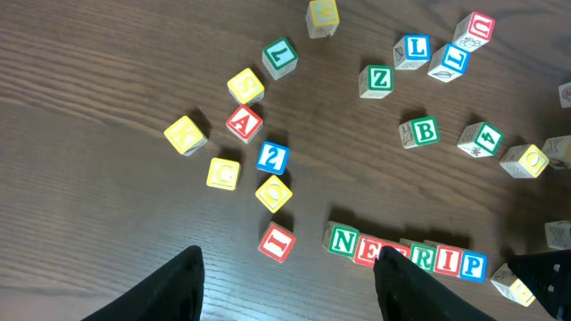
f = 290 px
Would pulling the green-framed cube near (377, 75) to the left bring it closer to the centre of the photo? yes
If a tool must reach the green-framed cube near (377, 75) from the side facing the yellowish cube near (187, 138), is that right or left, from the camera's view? left
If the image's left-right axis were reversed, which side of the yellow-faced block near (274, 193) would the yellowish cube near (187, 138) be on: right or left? right
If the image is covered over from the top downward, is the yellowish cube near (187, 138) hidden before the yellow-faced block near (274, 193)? yes
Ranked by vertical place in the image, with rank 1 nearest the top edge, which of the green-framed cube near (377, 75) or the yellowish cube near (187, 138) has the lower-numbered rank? the green-framed cube
